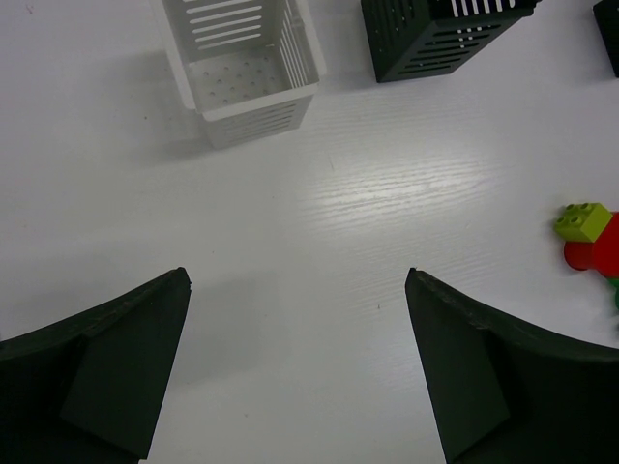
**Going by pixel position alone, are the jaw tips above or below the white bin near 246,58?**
below

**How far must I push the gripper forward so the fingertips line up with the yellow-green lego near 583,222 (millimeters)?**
139 millimeters

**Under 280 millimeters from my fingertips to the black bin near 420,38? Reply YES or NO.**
YES

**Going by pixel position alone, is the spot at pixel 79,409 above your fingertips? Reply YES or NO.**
NO

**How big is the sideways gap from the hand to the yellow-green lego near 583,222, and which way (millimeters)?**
250 millimeters to the right

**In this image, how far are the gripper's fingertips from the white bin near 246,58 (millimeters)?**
238 millimeters

